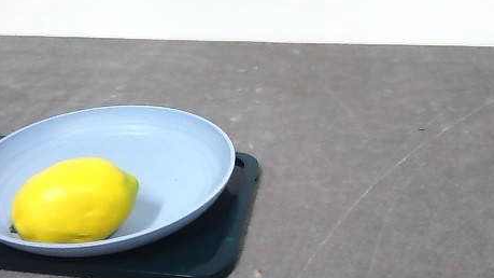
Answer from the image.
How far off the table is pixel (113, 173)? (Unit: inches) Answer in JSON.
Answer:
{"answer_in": 2.1}
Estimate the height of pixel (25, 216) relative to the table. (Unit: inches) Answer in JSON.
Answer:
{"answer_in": 1.6}
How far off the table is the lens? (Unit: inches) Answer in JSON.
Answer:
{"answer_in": 8.4}
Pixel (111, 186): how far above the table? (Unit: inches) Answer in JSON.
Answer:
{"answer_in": 1.9}
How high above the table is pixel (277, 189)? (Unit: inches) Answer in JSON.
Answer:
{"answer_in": 0.0}
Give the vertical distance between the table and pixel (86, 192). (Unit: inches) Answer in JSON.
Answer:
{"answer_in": 2.0}
